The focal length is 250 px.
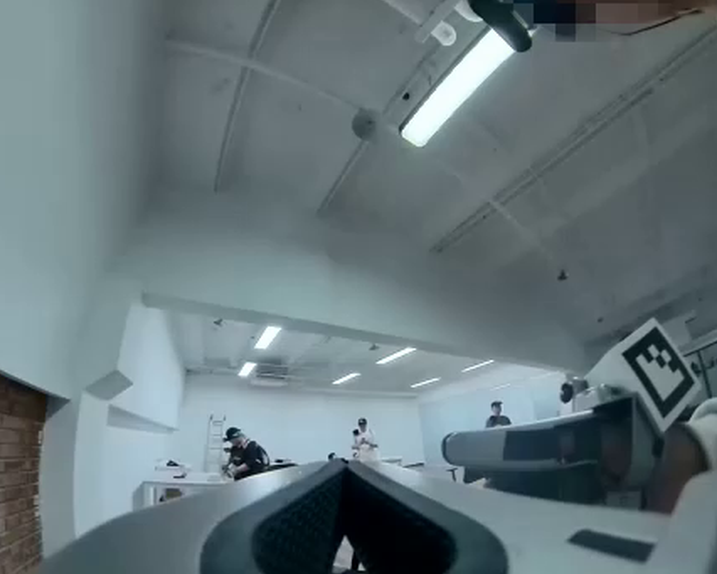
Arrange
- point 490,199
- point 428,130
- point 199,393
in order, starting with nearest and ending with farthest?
point 428,130 < point 490,199 < point 199,393

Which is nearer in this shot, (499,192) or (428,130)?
(428,130)

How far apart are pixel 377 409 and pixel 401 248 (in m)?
4.91

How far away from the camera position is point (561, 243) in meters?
3.06

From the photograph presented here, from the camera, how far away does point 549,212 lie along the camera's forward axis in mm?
2633

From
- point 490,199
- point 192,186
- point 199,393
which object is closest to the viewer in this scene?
point 192,186

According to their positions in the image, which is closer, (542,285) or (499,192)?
(499,192)

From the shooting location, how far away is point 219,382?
5799 mm

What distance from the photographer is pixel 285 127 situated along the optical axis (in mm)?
1823

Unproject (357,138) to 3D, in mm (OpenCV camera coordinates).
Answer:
(5, -1197, 1974)

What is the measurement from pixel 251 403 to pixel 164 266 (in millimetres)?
5550

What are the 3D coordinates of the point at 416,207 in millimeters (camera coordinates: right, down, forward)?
(623, -860, 2740)

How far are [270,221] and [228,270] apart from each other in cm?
63.7

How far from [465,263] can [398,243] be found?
4.072 feet

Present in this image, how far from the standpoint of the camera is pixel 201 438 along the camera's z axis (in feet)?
16.28

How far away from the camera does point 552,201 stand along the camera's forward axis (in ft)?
8.18

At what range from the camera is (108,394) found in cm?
104.9

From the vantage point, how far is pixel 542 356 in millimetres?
3852

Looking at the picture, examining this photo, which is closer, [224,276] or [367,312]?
[224,276]

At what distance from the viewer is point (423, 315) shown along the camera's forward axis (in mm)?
2629

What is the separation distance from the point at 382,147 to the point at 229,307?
1.79 meters

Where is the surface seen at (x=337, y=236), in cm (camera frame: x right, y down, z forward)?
(-20.1, -49.5, 249.2)

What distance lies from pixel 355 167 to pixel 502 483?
2.47m
